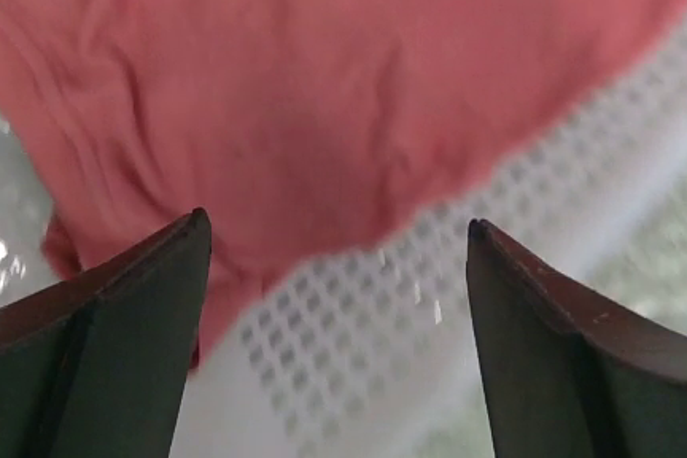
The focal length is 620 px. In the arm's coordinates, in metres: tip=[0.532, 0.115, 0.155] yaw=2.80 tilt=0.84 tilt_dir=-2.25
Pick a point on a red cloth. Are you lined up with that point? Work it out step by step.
Red cloth: at (277, 0)
Spot straight below the gripper: (256, 173)
Error right in the picture ≈ 0.009 m
Error up in the picture ≈ 0.068 m
Picture right, in the arm's axes = (cos(yaw), sin(yaw)) = (cos(2.80), sin(2.80)) = (-0.942, 0.335)
Picture up, in the arm's axes = (-sin(yaw), cos(yaw)) = (-0.335, -0.942)
Move = error right × picture right + error up × picture up = 0.009 × (-0.942, 0.335) + 0.068 × (-0.335, -0.942) = (-0.031, -0.061) m
Goal = tip + move = (0.532, 0.115) + (-0.031, -0.061) = (0.501, 0.054) m
Distance to move = √((-0.031)² + (-0.061)²) = 0.068 m
Lined up (within 0.02 m)? 0.068 ≥ 0.02, so no
